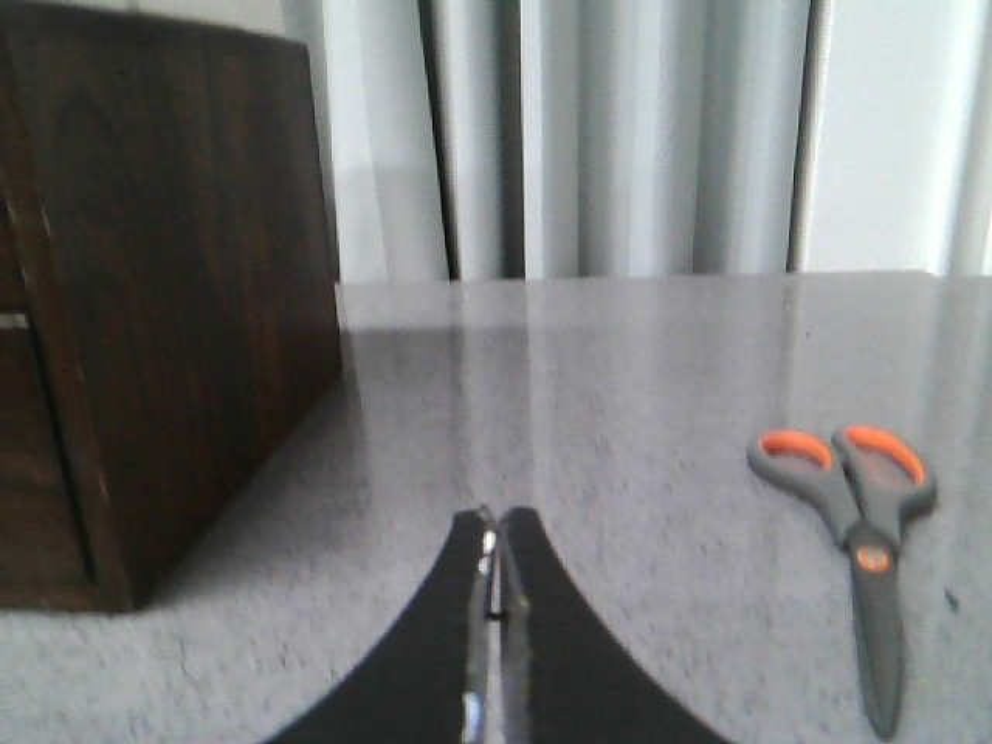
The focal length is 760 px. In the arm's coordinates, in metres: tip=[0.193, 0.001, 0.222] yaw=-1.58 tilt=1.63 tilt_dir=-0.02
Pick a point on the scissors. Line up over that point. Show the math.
Scissors: at (865, 502)
Where the gripper would land: below the picture
Gap right in the picture ≈ 0.141 m
Gap up in the picture ≈ 0.176 m
Picture right, in the arm's axes = (cos(yaw), sin(yaw)) = (cos(-1.58), sin(-1.58)) = (-0.009, -1.000)
Picture up, in the arm's axes = (-sin(yaw), cos(yaw)) = (1.000, -0.009)
Move = gap right × picture right + gap up × picture up = 0.141 × (-0.009, -1.000) + 0.176 × (1.000, -0.009) = (0.175, -0.143) m
Target = tip + move = (0.193, 0.001) + (0.175, -0.143) = (0.368, -0.142) m
Length of the move = √(0.175² + (-0.143)²) = 0.226 m
Lined up before moving (within 0.02 m)? 0.226 ≥ 0.02, so no
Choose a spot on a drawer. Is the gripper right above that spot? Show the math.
Drawer: at (39, 530)
Where the gripper would land: below the picture
Gap right in the picture ≈ -0.168 m
Gap up in the picture ≈ 0.138 m
Picture right, in the arm's axes = (cos(yaw), sin(yaw)) = (cos(-1.58), sin(-1.58)) = (-0.009, -1.000)
Picture up, in the arm's axes = (-sin(yaw), cos(yaw)) = (1.000, -0.009)
Move = gap right × picture right + gap up × picture up = -0.168 × (-0.009, -1.000) + 0.138 × (1.000, -0.009) = (0.140, 0.167) m
Target = tip + move = (0.193, 0.001) + (0.140, 0.167) = (0.333, 0.168) m
Length of the move = √(0.140² + 0.167²) = 0.218 m
Lined up (within 0.02 m)? 0.218 ≥ 0.02, so no
